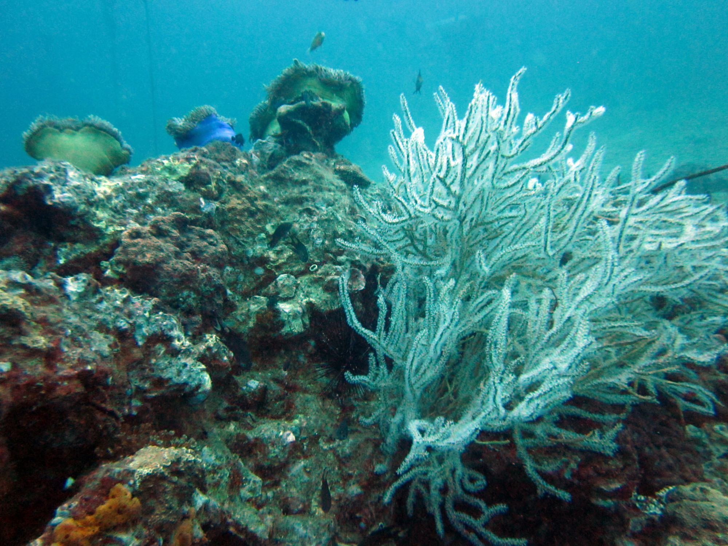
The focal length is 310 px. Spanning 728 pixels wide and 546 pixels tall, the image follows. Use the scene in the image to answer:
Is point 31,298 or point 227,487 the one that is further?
point 227,487

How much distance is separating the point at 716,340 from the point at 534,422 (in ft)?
5.94

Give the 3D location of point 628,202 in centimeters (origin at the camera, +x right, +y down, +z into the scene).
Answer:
(174, -47, 202)

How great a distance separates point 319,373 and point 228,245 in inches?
61.0

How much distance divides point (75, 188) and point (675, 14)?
132240 mm

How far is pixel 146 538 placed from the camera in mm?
1245

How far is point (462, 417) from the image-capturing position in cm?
190

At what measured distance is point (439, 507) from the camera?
2.18m

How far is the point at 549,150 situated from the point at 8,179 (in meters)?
3.84

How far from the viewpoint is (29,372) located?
127cm

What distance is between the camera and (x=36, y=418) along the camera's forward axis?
1.27 meters

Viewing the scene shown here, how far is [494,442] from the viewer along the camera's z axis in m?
1.98

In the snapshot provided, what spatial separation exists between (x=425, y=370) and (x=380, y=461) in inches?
35.4

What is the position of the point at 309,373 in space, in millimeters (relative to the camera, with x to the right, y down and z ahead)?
(-468, 872, 2648)

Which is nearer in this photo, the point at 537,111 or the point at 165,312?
the point at 165,312

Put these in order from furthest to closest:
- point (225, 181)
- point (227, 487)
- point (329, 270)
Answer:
point (225, 181) → point (329, 270) → point (227, 487)

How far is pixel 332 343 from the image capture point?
2600 millimetres

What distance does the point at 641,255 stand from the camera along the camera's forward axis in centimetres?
254

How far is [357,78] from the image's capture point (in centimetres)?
611

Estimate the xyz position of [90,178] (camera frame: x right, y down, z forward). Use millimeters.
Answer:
(-2315, -802, 2586)

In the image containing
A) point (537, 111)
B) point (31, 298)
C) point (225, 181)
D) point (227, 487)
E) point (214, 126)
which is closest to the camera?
point (31, 298)

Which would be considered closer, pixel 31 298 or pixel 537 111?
pixel 31 298

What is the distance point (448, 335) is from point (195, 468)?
1.62 m
